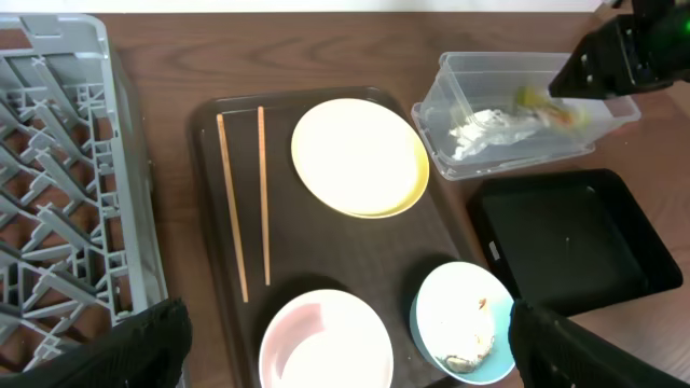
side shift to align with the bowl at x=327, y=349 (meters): left by 0.019
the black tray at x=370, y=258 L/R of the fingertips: right
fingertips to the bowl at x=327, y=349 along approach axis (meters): 0.171
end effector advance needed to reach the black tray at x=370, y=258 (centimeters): 26.5
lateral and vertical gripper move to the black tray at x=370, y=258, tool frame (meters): right by 0.027, down by 0.176
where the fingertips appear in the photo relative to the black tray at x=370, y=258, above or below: below
